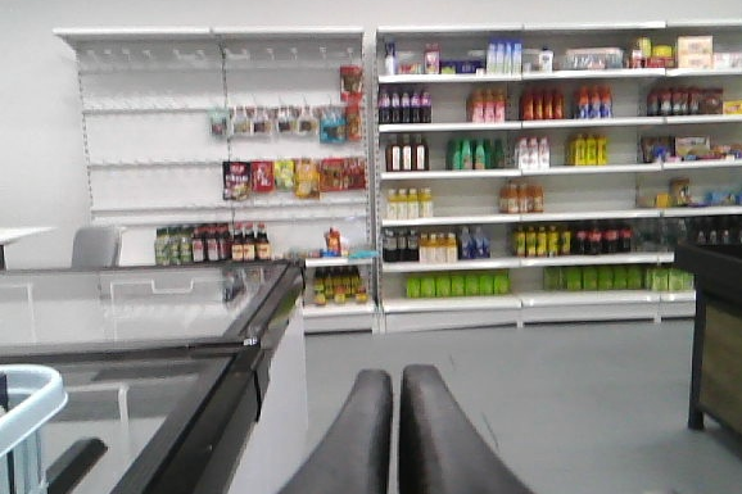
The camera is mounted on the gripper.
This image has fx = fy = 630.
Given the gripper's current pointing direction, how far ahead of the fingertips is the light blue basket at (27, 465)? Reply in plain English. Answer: The gripper's remaining advance to be level with the light blue basket at (27, 465) is 23.4 cm.
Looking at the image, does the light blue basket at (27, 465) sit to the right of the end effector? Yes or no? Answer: No
